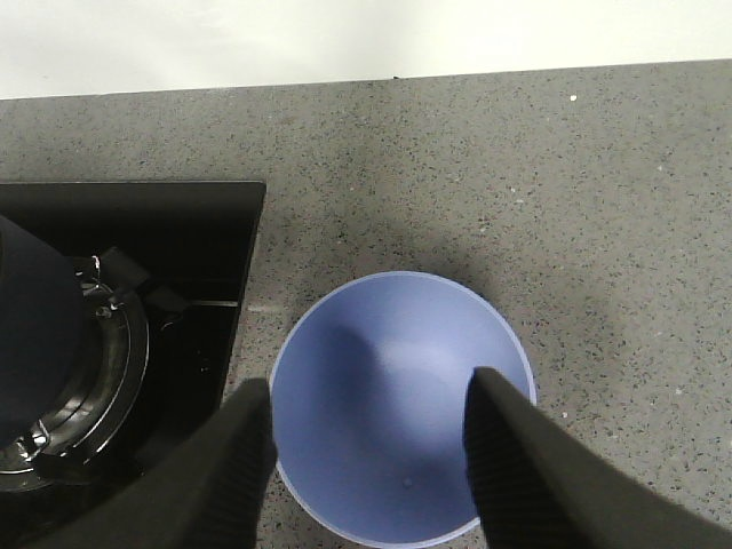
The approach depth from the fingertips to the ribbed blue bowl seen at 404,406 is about 210 millimeters.
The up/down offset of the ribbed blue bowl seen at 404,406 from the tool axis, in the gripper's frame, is 145 millimeters down.
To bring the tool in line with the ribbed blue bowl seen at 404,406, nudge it right.
